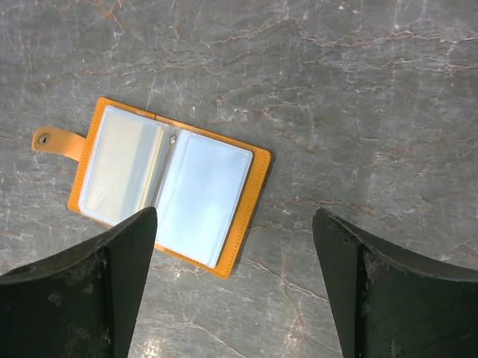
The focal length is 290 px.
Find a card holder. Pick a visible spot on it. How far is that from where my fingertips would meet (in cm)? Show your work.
Where the fingertips would meet: pixel (233, 214), depth ~ 14.9 cm
Card holder: pixel (202, 177), depth ~ 22.7 cm
Ahead = object depth - fingertip depth = 22.7 - 14.9 = 7.8 cm
Right of the fingertips ~ -2.6 cm
Down from the fingertips ~ -2.0 cm
Straight-line distance = sqrt(ahead**2 + right**2 + down**2) = sqrt(7.8**2 + (-2.6)**2 + (-2.0)**2) = 8.5 cm
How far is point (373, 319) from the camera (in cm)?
8.5
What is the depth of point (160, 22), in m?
0.241
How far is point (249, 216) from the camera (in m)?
0.221
